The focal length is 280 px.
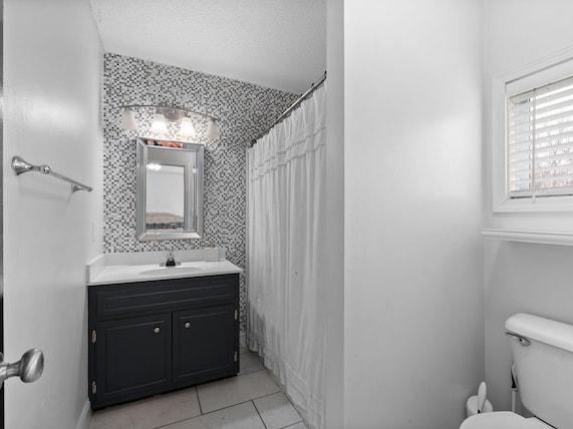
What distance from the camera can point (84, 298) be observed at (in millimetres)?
1777

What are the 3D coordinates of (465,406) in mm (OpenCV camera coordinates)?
(881, 947, 1387)

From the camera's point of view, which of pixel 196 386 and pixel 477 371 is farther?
pixel 196 386

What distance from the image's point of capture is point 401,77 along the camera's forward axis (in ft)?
4.01

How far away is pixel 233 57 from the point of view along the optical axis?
2374 millimetres

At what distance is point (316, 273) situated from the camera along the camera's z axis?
65.9 inches

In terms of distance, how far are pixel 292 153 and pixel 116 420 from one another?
80.6 inches

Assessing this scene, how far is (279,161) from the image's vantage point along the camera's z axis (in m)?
2.12

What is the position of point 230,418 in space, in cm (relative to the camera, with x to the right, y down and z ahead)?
(-35, 129, 180)

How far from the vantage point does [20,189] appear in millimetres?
927

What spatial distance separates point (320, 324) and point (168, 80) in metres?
2.38

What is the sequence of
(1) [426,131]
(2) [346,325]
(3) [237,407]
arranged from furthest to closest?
1. (3) [237,407]
2. (1) [426,131]
3. (2) [346,325]

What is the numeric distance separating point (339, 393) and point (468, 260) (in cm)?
90

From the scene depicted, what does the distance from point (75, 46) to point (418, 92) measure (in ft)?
5.87

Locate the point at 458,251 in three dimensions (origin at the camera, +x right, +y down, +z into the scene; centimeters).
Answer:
(84, 18, 138)

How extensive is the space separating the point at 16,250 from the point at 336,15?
138 cm

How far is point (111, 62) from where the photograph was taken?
2330mm

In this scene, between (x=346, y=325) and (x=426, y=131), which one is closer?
(x=346, y=325)

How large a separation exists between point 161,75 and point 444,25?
7.23ft

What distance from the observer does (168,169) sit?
8.27 ft

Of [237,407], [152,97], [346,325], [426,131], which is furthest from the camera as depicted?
[152,97]

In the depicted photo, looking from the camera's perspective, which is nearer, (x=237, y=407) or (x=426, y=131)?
(x=426, y=131)

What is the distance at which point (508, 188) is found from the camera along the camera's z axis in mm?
1391
